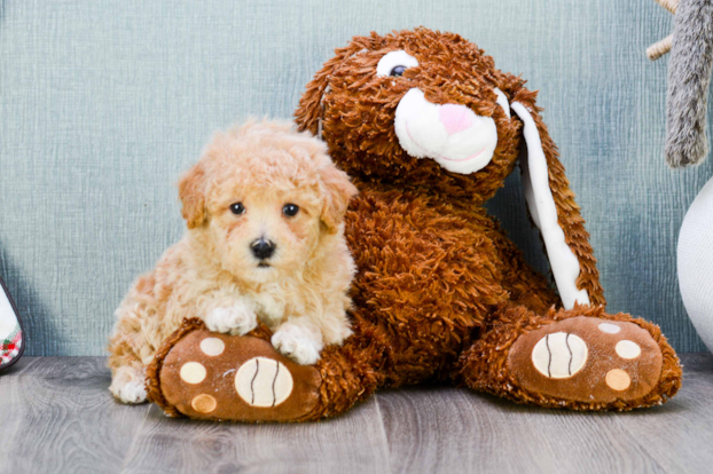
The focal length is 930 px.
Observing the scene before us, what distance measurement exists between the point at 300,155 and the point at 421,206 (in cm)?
22

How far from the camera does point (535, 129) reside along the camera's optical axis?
1.21 metres

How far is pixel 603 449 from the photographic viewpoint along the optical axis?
3.05 feet

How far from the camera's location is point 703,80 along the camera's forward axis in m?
1.18

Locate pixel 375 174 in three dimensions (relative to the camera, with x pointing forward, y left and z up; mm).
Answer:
(1205, -25, 81)

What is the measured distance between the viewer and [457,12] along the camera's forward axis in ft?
4.47

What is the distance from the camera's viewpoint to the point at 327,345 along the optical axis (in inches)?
42.2

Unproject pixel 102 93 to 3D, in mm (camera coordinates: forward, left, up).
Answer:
(1341, 362, 206)

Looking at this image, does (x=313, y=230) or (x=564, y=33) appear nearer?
(x=313, y=230)

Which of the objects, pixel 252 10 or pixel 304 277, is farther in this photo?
pixel 252 10

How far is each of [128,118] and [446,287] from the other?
0.53 m

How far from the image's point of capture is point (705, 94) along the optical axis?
1.18 meters

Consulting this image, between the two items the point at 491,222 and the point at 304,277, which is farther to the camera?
the point at 491,222

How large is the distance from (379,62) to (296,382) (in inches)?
16.6

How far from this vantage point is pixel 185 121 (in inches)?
53.1

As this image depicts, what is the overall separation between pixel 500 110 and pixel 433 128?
0.11 meters

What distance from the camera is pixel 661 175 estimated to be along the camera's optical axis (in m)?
1.40

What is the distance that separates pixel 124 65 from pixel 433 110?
494 mm

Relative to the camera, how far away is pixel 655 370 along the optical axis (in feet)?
3.43

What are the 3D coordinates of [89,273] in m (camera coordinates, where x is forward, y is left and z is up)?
(1.36, 0.38, -0.05)

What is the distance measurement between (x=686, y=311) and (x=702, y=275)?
0.18m
